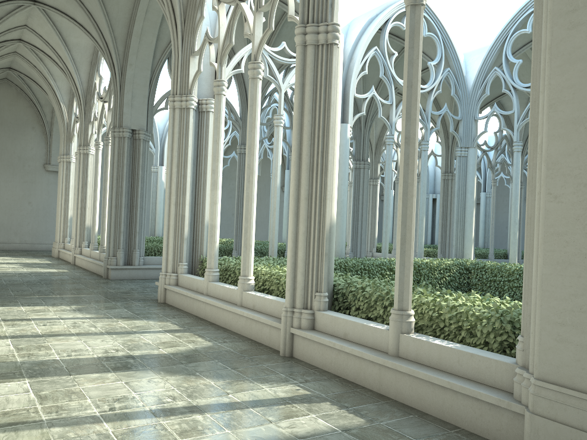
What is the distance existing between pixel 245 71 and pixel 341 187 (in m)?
5.91

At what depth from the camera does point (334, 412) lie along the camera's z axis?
4.51 m

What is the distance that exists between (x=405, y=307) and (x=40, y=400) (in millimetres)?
3394

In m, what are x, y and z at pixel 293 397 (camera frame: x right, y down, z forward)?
(0.00, 1.64, 4.86)

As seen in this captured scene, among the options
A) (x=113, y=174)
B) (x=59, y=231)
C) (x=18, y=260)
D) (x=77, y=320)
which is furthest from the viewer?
(x=59, y=231)

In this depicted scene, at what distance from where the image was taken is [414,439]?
400 centimetres

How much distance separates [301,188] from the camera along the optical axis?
6453 mm

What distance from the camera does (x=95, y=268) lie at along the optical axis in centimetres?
1547

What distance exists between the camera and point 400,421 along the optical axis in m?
4.35

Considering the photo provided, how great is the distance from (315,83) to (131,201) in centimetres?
931

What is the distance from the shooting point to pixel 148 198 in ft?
90.5

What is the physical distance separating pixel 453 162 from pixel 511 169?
4323mm

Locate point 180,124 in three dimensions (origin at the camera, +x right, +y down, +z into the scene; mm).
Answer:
(-2217, -1874, 10334)

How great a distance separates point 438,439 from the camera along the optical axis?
4017 mm

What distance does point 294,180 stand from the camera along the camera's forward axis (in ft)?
21.2

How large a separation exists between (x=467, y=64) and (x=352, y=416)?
1431 cm

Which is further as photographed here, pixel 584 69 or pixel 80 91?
pixel 80 91

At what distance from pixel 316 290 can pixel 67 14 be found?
12.7 metres

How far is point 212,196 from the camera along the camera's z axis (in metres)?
9.07

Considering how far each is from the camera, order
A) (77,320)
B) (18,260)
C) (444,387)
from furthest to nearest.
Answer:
(18,260), (77,320), (444,387)

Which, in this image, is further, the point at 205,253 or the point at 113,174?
the point at 113,174

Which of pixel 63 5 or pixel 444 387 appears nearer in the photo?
pixel 444 387

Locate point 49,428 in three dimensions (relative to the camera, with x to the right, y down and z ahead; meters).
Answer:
(-1.81, 1.55, 3.90)
